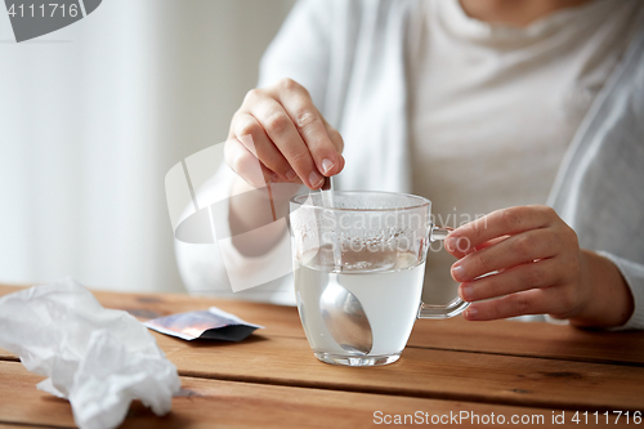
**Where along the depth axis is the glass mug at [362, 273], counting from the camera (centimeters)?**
about 49.8 cm

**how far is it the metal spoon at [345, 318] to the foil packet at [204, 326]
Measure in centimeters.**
about 11.2 cm

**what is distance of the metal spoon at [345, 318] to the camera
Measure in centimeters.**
about 50.4 cm

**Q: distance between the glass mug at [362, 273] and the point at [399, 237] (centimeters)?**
about 3.1 cm

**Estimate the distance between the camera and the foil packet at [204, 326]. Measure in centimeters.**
about 56.8 cm

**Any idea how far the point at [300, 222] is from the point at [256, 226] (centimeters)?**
about 13.5 cm

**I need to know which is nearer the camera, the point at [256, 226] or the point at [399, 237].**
the point at [399, 237]

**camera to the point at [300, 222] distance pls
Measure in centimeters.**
about 51.8 cm

